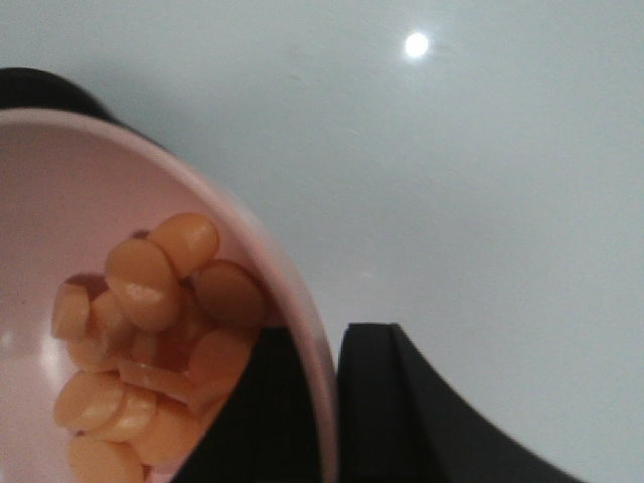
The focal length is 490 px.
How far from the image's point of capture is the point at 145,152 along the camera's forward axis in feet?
0.335

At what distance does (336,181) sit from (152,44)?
0.166 m

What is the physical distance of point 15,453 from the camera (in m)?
0.143

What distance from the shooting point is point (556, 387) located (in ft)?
0.816

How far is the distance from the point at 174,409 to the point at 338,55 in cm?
23.4

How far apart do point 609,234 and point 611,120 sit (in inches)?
2.40

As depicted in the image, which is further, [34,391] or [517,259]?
[517,259]

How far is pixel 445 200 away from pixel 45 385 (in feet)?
0.679

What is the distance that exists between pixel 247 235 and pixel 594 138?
0.703 ft

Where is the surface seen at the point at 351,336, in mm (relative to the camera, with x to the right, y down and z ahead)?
(6, 24, 110)

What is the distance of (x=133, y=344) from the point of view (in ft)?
0.460

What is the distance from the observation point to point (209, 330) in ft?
0.458

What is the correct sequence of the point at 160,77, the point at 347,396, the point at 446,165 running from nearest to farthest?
the point at 347,396 → the point at 446,165 → the point at 160,77

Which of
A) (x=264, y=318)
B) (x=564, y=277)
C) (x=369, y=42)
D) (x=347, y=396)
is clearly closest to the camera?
(x=347, y=396)

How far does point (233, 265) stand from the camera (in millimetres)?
131

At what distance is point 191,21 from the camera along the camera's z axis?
1.100ft

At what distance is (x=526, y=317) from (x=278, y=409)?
20.5cm

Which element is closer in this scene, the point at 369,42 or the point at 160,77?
the point at 369,42

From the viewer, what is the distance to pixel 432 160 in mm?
282

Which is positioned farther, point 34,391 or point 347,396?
point 34,391

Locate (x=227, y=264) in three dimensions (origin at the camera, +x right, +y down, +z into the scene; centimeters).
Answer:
(-2.6, 0.9, 13.1)

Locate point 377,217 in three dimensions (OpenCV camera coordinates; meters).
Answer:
(0.030, -0.008, 0.284)

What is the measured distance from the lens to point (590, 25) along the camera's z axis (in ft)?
0.889
